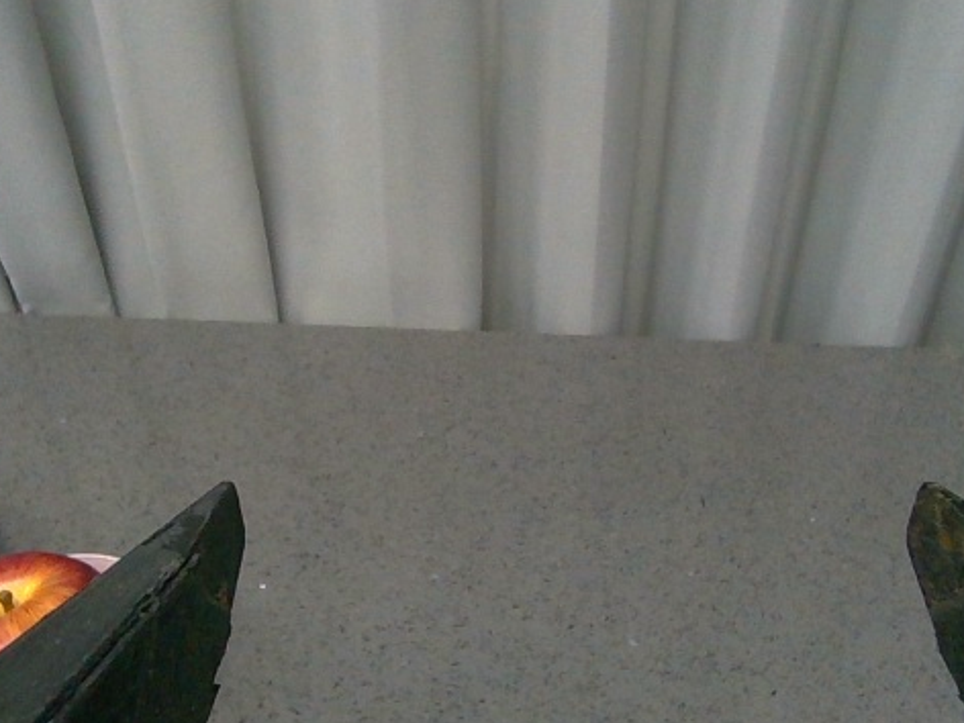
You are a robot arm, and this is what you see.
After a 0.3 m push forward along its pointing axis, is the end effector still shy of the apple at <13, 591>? No
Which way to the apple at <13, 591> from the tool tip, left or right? Left
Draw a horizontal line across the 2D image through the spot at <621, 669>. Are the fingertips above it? Yes
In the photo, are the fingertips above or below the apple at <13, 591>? Above
